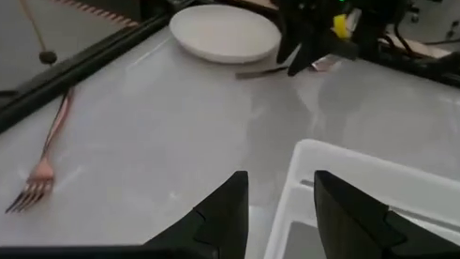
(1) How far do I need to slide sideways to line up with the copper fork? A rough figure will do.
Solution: 23 cm to the left
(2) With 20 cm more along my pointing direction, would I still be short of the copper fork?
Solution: No
